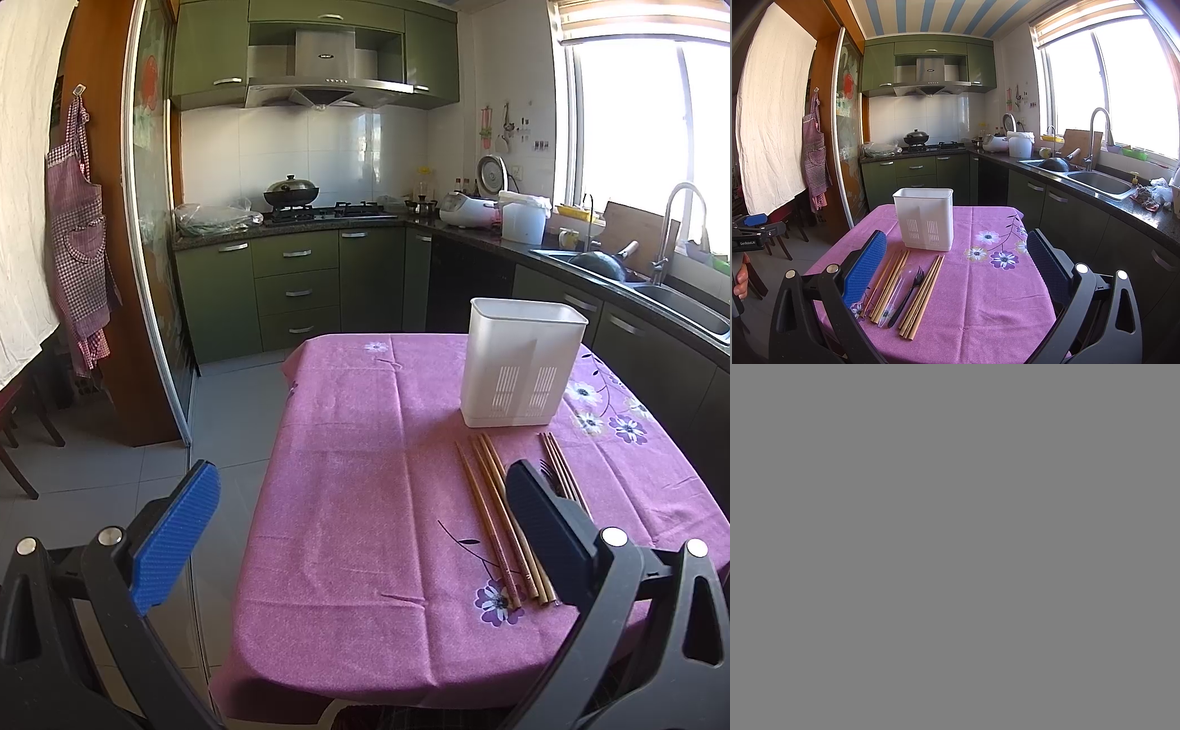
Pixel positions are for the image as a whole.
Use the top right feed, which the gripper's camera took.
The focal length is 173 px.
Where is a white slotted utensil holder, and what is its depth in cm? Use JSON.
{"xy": [925, 220], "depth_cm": 40.9}
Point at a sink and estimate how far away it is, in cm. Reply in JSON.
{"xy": [1093, 179], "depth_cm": 83.3}
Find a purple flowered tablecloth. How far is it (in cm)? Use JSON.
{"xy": [984, 294], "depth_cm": 29.4}
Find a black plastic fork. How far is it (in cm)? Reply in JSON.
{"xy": [908, 294], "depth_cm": 29.3}
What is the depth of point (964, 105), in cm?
238.9
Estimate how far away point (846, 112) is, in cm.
137.0
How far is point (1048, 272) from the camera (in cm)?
7.4
